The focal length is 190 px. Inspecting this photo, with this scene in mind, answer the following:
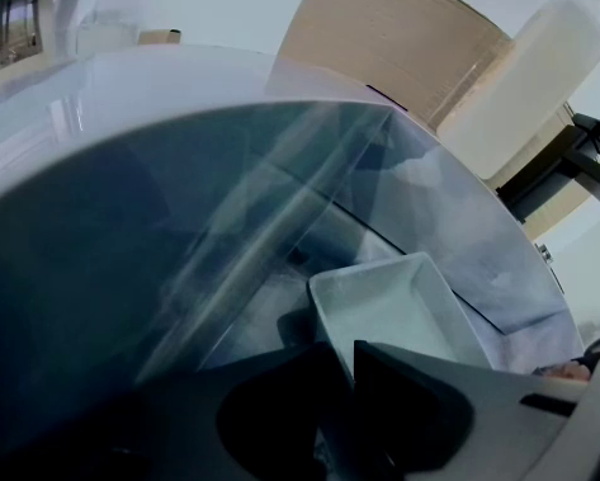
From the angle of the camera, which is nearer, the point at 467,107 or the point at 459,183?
the point at 467,107

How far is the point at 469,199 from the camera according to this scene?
0.148m

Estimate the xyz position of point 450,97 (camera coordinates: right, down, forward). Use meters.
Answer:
(0.210, -0.220, 0.191)

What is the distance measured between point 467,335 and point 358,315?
0.428 ft

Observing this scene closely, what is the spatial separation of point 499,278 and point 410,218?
0.514 feet

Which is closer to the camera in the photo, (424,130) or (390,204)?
(424,130)

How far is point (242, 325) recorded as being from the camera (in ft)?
0.418

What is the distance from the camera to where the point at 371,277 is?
0.477 feet

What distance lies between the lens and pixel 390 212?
0.210 m

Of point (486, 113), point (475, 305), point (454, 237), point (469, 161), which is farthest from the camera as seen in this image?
point (475, 305)

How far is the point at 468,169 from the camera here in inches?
5.29

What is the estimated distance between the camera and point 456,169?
5.59 inches

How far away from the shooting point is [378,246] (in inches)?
8.97

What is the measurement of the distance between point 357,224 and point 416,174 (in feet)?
0.314

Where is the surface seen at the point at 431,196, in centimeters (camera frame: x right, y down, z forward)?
(13.8, -5.0, 17.1)

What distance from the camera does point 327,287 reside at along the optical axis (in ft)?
0.410

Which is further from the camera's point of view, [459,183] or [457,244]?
[457,244]

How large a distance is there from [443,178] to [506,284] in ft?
0.610

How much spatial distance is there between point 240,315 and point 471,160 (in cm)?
24.1

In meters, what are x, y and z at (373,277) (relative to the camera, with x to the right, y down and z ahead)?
(0.060, 0.031, 0.147)

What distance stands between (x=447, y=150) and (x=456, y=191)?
0.144 feet

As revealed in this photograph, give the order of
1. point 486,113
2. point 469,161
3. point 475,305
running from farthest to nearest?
point 475,305, point 469,161, point 486,113

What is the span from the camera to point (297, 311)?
0.146m
